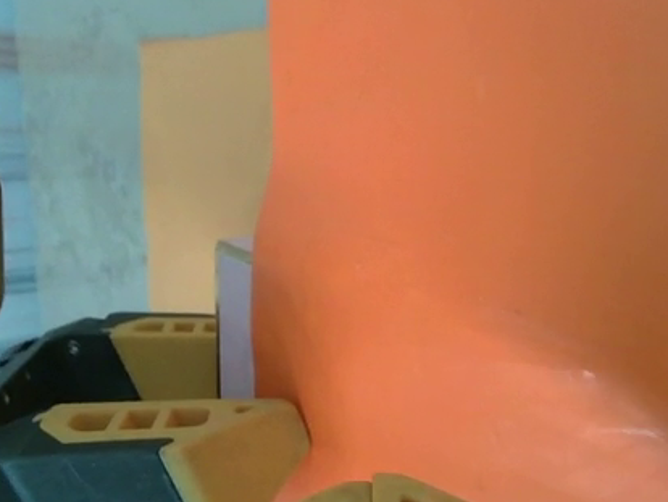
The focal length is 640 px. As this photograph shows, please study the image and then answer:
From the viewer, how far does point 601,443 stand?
110 mm

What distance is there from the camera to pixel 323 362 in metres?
0.16

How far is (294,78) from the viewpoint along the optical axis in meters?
0.16

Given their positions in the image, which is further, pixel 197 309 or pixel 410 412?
pixel 197 309

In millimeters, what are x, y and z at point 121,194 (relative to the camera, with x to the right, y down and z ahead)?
(-143, -38, 440)

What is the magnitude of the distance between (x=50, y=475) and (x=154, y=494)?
0.02m

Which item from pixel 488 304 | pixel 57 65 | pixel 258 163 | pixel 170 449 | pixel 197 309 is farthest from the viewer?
pixel 57 65

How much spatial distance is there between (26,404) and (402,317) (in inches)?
4.97

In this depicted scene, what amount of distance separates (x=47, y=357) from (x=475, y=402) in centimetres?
15.2

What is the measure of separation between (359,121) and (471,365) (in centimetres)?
6.0

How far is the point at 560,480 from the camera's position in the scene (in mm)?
114

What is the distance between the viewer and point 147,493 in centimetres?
14.6

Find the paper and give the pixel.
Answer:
(570, 218)

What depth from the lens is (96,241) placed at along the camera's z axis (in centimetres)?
49.5

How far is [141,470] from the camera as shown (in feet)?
0.47

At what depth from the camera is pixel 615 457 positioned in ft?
0.36

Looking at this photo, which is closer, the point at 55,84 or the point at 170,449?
the point at 170,449

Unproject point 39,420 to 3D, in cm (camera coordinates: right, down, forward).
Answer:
(-7.3, 4.2, 16.0)
